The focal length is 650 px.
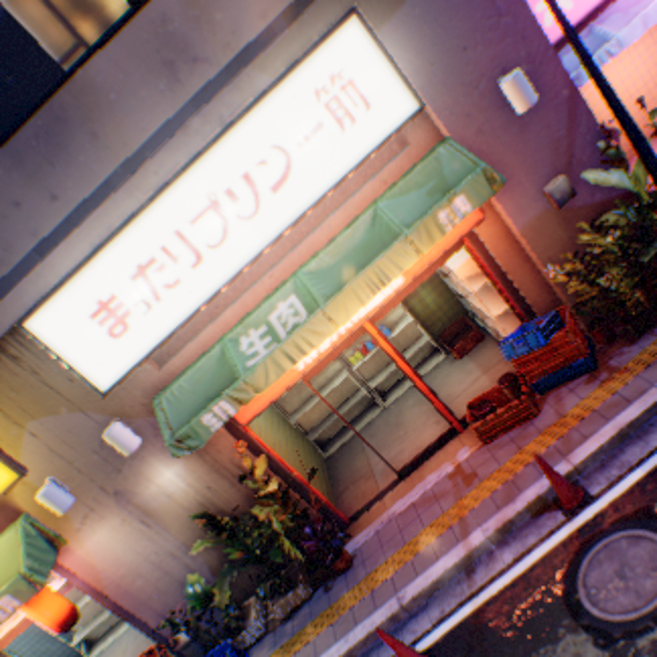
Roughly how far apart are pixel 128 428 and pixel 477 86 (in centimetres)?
620

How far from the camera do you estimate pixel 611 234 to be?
325 inches

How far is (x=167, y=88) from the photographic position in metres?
7.71

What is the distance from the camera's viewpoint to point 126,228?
26.8 ft

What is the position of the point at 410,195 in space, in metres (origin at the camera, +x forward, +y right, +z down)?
(8.15, 1.05, -1.60)

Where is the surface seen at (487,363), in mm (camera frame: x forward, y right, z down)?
(10761, 2722, 642)

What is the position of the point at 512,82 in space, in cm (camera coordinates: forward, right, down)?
(765, 215, -280)

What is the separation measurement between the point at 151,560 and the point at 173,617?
0.94 metres

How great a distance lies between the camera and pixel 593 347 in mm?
9003

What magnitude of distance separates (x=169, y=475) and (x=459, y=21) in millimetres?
6977

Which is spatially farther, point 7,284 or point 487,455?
point 487,455

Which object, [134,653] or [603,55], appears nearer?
[603,55]

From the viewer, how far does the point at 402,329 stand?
1225cm

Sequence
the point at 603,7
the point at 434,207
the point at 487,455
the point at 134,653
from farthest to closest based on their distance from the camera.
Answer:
the point at 134,653 → the point at 603,7 → the point at 487,455 → the point at 434,207

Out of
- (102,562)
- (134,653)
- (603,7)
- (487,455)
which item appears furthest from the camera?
(134,653)

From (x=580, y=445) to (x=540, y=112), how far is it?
13.7 ft

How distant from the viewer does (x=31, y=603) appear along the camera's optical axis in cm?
918

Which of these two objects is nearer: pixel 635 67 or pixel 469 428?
pixel 469 428

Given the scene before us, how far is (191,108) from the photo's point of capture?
7790mm

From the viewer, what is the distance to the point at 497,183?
761 centimetres

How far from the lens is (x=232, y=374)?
8239mm

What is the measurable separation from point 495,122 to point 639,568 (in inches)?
215

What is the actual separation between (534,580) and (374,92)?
6002 mm
